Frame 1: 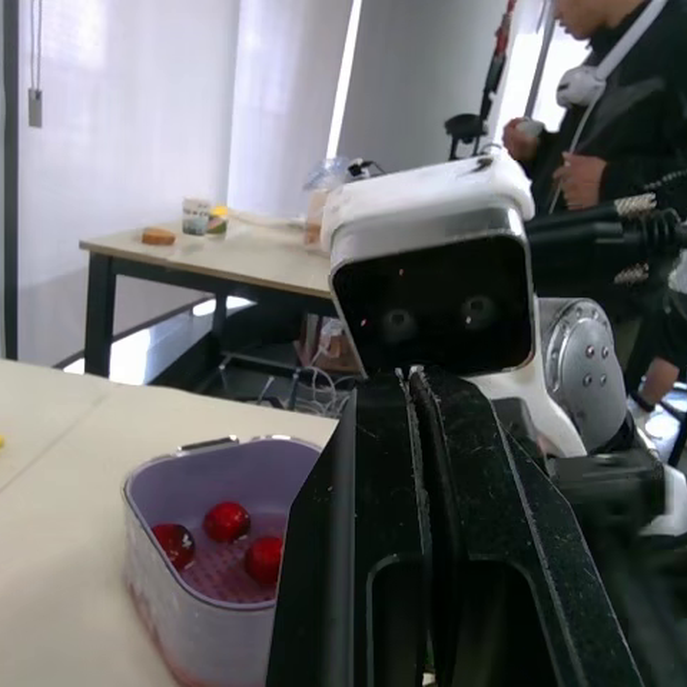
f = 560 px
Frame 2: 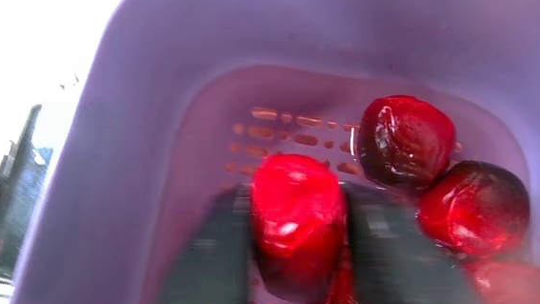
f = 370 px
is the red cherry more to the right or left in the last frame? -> right
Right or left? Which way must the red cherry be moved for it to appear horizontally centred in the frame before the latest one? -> right
